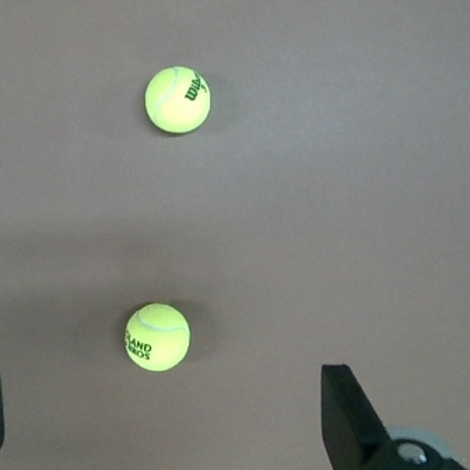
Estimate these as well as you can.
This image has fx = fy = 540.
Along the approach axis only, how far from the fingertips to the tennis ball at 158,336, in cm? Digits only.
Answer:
36.5
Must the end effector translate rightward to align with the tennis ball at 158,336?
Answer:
No
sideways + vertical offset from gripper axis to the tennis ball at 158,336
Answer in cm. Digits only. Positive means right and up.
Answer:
-2.5, -14.2
